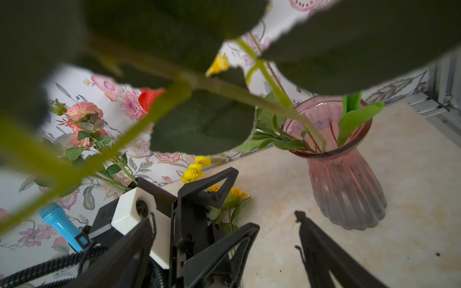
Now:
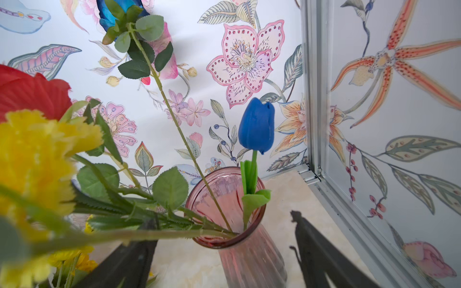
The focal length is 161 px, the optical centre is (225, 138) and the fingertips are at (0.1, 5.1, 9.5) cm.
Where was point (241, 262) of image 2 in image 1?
[334, 179]
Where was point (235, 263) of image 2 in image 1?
[329, 178]
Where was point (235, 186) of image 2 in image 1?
[328, 115]
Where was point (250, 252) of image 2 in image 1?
[346, 171]
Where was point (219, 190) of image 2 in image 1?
[311, 119]
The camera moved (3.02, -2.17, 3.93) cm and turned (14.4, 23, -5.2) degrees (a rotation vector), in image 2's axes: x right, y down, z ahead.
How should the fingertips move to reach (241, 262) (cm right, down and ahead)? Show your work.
Same point in image 1: (334, 179)
Lens distortion: small, but non-square pixels can throw off triangulation
Depth ≈ 20.7 cm
Right of the camera ≈ 2.1 cm
Down from the camera ≈ 15.0 cm
From the fingertips = (right, down, depth) − fingertips = (2.1, 15.0, 20.7) − (0.1, 5.1, 9.5) = (2.0, 9.9, 11.2) cm
Between the fingers? no
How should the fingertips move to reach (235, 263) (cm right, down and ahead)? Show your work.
Same point in image 1: (329, 178)
Lens distortion: small, but non-square pixels can throw off triangulation
Depth ≈ 21.2 cm
Right of the camera ≈ 1.4 cm
Down from the camera ≈ 15.5 cm
From the fingertips = (right, down, depth) − fingertips = (1.4, 15.5, 21.2) − (0.1, 5.1, 9.5) = (1.3, 10.4, 11.7) cm
Between the fingers? no
